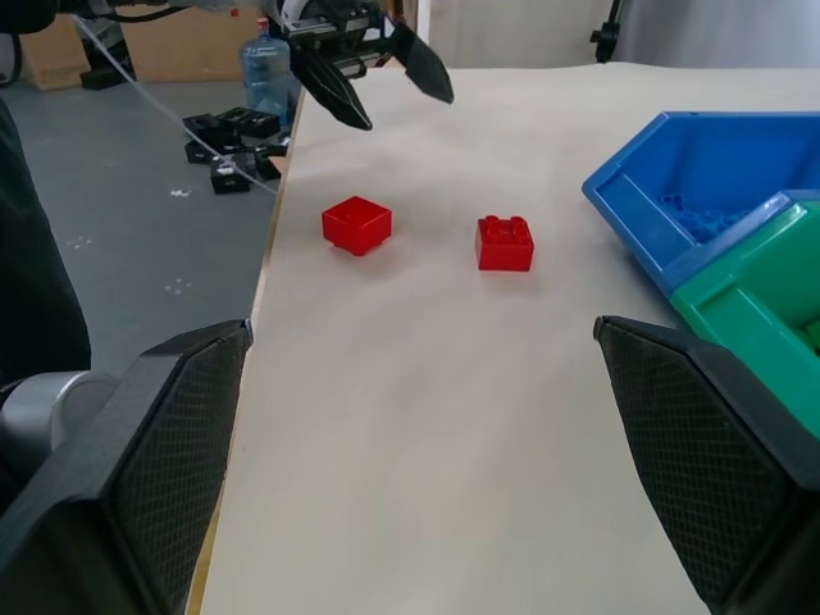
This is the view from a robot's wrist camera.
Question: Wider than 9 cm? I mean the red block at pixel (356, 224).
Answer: No.

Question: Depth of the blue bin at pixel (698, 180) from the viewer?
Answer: 33.1 cm.

